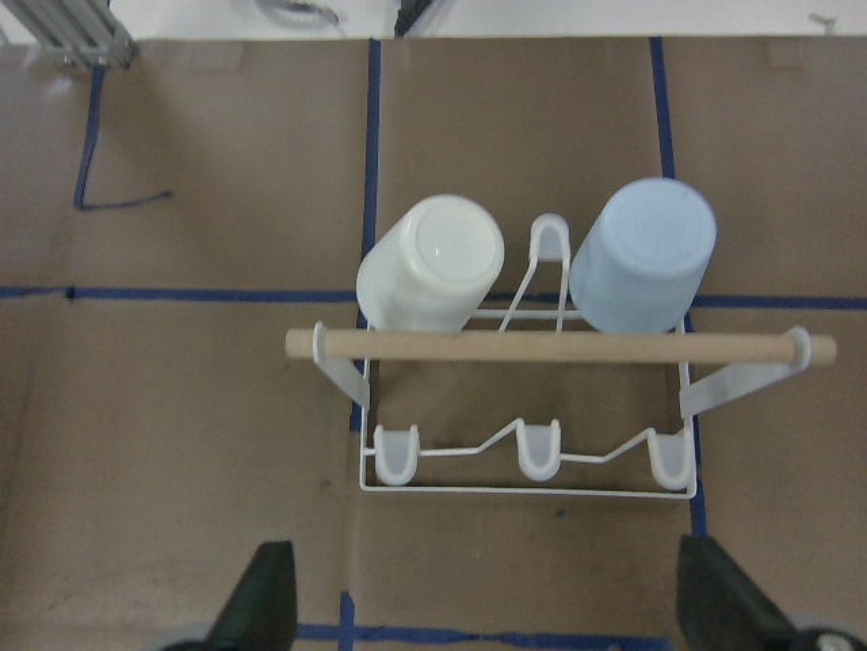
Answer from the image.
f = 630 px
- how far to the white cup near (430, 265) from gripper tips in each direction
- 0.016 m to the left, 0.074 m up and 0.160 m forward
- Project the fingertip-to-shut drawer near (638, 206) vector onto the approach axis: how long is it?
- Not found
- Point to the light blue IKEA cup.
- (640, 257)
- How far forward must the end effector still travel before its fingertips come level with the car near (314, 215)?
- Not in this picture
